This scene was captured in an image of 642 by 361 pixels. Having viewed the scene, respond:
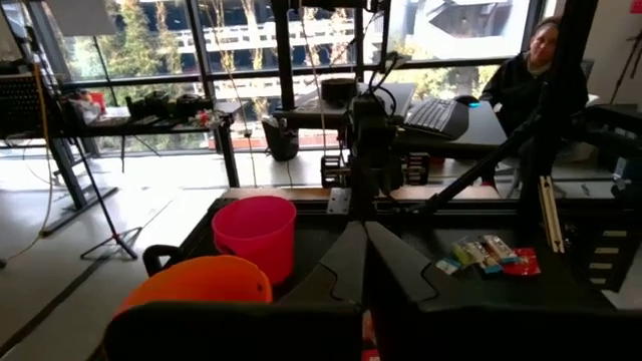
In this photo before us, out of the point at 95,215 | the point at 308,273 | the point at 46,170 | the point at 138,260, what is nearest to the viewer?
the point at 308,273

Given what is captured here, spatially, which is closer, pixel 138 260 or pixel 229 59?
pixel 138 260

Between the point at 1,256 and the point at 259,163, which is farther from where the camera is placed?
the point at 259,163

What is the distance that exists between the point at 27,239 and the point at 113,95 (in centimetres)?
165.6

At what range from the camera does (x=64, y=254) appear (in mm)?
2117

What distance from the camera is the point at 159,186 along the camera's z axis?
9.855ft

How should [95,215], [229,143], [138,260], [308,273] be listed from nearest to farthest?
1. [308,273]
2. [138,260]
3. [229,143]
4. [95,215]

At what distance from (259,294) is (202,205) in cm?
239.7

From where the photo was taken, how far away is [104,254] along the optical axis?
210.4 cm

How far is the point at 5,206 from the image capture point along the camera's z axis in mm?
2737

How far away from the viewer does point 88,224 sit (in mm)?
2448

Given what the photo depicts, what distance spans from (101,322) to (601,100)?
3958mm

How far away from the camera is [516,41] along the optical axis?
308.3 cm

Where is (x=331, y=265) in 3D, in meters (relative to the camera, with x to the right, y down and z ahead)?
(0.002, 0.018, 0.073)

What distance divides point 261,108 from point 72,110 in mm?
1724

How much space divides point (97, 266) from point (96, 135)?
80.6cm

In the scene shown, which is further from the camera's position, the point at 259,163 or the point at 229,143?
the point at 259,163

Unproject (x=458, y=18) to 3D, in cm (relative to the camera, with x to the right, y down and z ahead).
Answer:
(126.6, -155.4, 302.9)

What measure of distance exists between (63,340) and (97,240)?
2.916ft

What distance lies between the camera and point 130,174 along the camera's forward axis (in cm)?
322.4

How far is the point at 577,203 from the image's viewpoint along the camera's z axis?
728 millimetres

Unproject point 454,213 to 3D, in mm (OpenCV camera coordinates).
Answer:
(290, 65, 720)

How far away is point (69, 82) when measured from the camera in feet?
10.787
